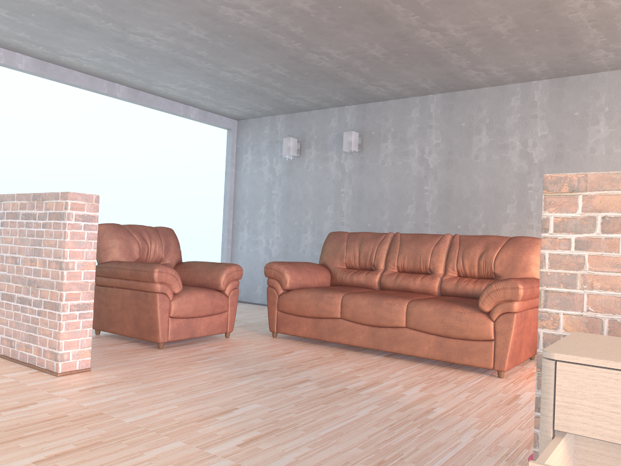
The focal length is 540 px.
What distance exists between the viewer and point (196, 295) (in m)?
4.18

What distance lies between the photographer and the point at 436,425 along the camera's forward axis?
99.2 inches

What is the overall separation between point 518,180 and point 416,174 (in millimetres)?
1067

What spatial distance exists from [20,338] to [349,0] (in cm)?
304

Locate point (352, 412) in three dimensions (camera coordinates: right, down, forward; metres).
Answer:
(0.21, 0.88, 2.65)

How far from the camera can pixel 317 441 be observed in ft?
7.35

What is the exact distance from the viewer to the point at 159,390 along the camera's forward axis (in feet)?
9.45

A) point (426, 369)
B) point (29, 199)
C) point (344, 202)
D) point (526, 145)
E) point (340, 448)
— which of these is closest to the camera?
point (340, 448)

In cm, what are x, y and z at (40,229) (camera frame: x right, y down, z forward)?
(-163, -2, 325)

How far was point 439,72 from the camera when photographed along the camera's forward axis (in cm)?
500

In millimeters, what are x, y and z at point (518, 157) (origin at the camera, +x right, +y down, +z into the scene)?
(2002, -728, 5184)

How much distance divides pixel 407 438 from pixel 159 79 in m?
4.61

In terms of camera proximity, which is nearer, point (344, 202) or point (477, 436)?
point (477, 436)

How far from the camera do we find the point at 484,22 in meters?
3.87

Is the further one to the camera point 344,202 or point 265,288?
point 265,288

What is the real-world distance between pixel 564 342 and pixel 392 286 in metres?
3.34

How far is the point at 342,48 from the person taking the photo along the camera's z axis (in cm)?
450

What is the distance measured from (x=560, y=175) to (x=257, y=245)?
5698 mm

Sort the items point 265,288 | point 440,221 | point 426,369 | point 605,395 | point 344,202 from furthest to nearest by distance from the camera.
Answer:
point 265,288, point 344,202, point 440,221, point 426,369, point 605,395

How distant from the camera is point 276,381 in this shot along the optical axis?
317cm

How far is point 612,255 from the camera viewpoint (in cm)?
148

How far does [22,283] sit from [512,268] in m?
3.45

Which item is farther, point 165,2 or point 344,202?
point 344,202
